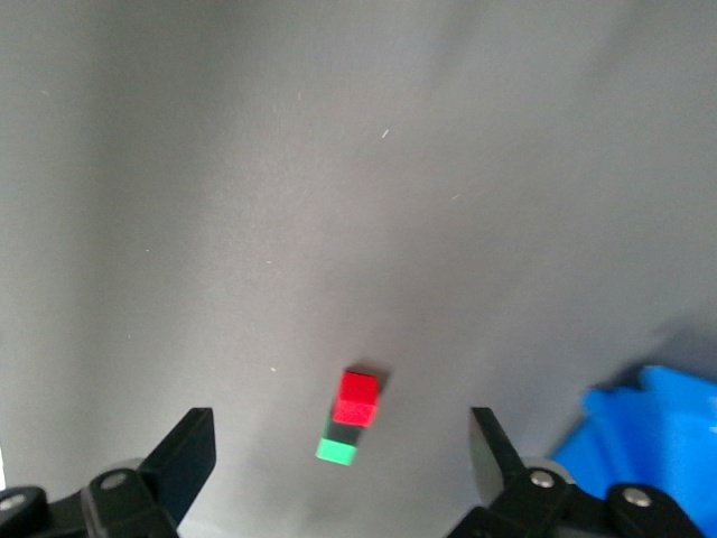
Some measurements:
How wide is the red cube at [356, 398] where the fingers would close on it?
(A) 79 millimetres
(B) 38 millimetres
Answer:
B
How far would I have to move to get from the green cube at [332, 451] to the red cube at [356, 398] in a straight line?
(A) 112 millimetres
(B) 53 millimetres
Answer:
A
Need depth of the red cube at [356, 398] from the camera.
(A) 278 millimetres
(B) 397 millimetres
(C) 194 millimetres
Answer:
B
